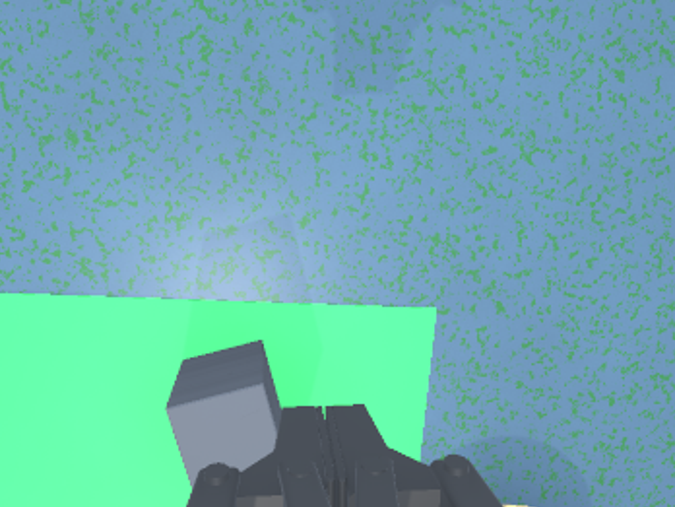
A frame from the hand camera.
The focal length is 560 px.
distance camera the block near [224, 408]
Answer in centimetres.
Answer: Roughly 16.8 cm from the viewpoint.
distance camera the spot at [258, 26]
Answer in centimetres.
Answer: Roughly 18.8 cm from the viewpoint.
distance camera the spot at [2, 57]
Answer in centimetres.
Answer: Roughly 17.8 cm from the viewpoint.
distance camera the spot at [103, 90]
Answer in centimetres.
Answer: Roughly 18.4 cm from the viewpoint.
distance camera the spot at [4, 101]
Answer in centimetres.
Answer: Roughly 18.0 cm from the viewpoint.
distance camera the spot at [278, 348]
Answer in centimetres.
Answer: Roughly 20.9 cm from the viewpoint.
